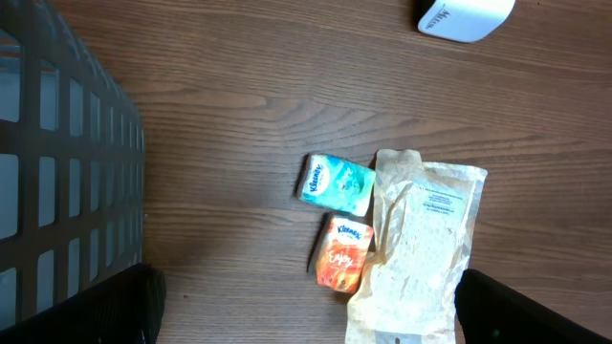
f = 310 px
<question>Would the hand remain short of the orange pack at column 338, row 257 following a 0.3 m forward move along its axis?</question>
<answer>No.</answer>
<question>Give the distance from the end effector fingertips to the teal pack at column 337, row 185.</question>
<answer>0.235 m.</answer>
<question>left or right to line up w/ the orange pack at column 338, row 257?</question>
<answer>Right.</answer>
